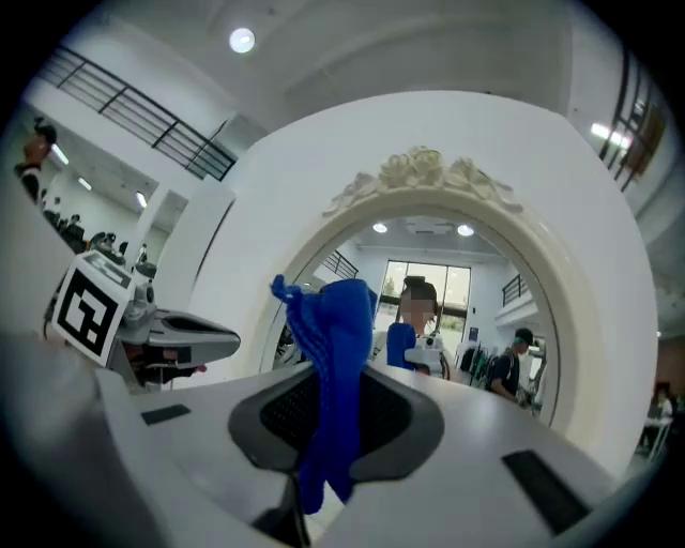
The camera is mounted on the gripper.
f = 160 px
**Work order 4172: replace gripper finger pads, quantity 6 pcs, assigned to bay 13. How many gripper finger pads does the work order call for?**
The work order calls for 6 pcs of gripper finger pads.

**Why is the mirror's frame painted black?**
The mirror's frame isn't black; it is a cream or off-white colour.

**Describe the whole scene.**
A gripper holds up a blue item in front of a white panel with an arched mirror set into it, topped by carved flowers. The mirror reflects a person with a blurred face, another person in dark clothes and large windows. Around the panel is a bright indoor space with railings on an upper level, and a second gripper with a black-and-white square marker is on the left.

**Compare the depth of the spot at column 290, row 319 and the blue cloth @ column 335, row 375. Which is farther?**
The spot at column 290, row 319.

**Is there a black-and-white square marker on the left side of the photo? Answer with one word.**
Yes

